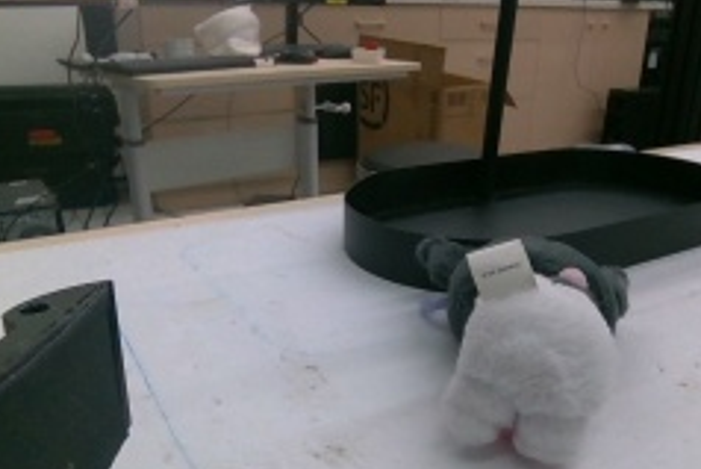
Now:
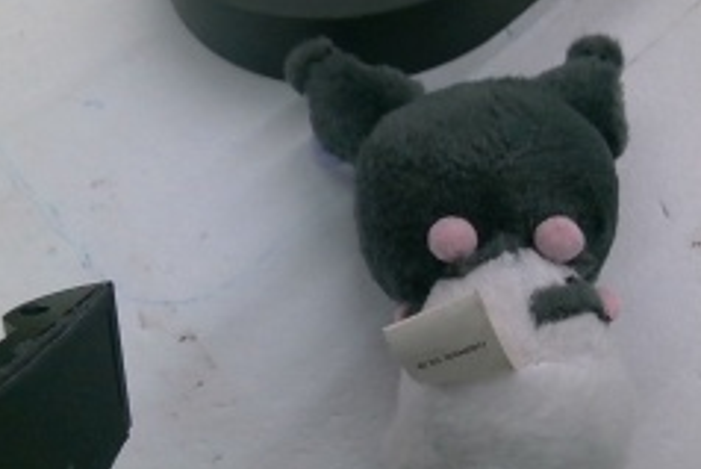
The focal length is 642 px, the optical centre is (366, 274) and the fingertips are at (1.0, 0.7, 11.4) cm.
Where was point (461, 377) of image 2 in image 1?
[505, 287]
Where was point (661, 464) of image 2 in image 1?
out of view
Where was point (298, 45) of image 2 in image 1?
[425, 239]
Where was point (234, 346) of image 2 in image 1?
[342, 375]
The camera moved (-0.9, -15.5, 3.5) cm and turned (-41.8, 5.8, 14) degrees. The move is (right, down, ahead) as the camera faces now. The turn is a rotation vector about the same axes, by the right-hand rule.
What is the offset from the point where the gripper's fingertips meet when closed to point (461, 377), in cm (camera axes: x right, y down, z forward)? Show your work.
Match in image 1: (505, 287)
Lens distortion: small
Corrected for the turn = (505, 287) rotated by (41.8, -5.8, -14) degrees = (397, -309)
Shift in y = -309 − 377 = -686 px
Pixels from centre = -309 − 274 = -583 px
Depth = (focal length × move down − pixels from centre × move ahead) ÷ shift = (642 × (-15.5) − (-583) × 3.5) ÷ (-686) = (-9951 − (-2040.5)) ÷ (-686) = -7910.5 ÷ (-686) = 11.5 cm
Right of the camera = (x − centre x) × depth ÷ focal length = (461 − 366) × 11.5 ÷ 642 = 1.7 cm
Down from the camera = (y − centre y) × depth ÷ focal length = (377 − 274) × 11.5 ÷ 642 = 1.8 cm
Offset = (right, down, depth) − fingertips = (1.7, 1.8, 11.5) − (1.0, 0.7, 11.4) = (0.7, 1.1, 0.1) cm
Would closing now pinch that exact spot? maybe
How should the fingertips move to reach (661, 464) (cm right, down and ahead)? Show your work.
Match in image 1: out of view, so can't triangulate
Depth by eye ≈ 15.7 cm
Right of the camera = (x − centre x) × depth ÷ focal length = (661 − 366) × 15.7 ÷ 642 = 7.2 cm
Down from the camera = (y − centre y) × depth ÷ focal length = (464 − 274) × 15.7 ÷ 642 = 4.6 cm
Offset = (right, down, depth) − fingertips = (7.2, 4.6, 15.7) − (1.0, 0.7, 11.4) = (6.2, 3.9, 4.3) cm
Would closing now pinch that exact spot? no
